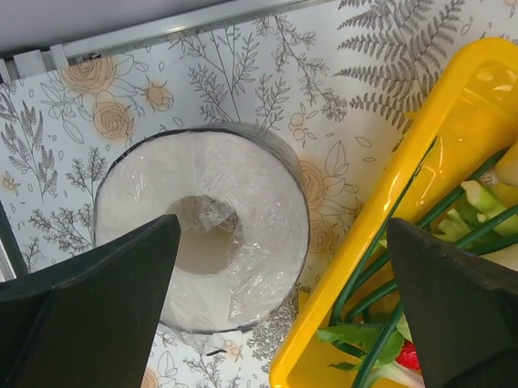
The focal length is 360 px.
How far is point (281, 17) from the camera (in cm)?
23.9
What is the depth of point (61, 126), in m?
0.26
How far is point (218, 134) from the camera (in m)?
0.15
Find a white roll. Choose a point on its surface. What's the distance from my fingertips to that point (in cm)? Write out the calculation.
Where the fingertips would meet: at (281, 226), depth ~ 14.9 cm
White roll: at (233, 195), depth ~ 15.7 cm
Forward = object depth - fingertip depth = 15.7 - 14.9 = 0.8 cm
Right of the fingertips ~ -2.1 cm
Down from the fingertips ~ -1.2 cm
Distance = sqrt(forward**2 + right**2 + down**2) = sqrt(0.8**2 + (-2.1)**2 + (-1.2)**2) = 2.5 cm
